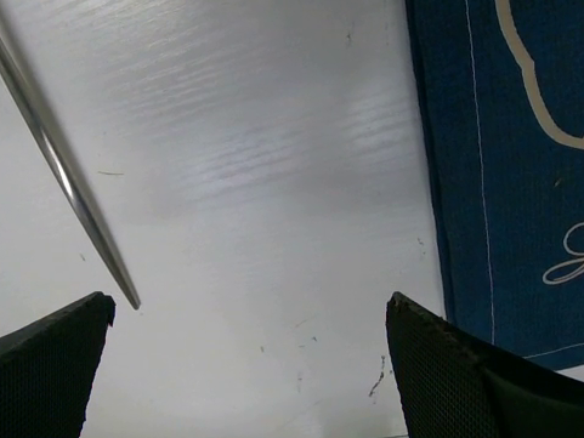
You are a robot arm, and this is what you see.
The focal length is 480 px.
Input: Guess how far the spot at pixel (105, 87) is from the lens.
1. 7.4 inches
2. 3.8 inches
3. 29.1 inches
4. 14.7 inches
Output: 1
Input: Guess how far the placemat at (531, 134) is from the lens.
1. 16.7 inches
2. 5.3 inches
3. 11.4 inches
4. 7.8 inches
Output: 4
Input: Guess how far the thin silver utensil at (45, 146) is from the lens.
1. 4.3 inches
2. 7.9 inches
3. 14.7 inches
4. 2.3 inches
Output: 2
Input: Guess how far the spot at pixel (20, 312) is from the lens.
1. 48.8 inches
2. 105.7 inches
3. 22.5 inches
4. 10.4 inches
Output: 4
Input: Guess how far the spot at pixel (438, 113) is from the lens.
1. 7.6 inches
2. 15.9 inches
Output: 1
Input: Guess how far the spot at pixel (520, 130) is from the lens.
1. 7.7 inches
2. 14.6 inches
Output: 1
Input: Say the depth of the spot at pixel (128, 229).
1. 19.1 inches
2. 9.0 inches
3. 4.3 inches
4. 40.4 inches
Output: 2
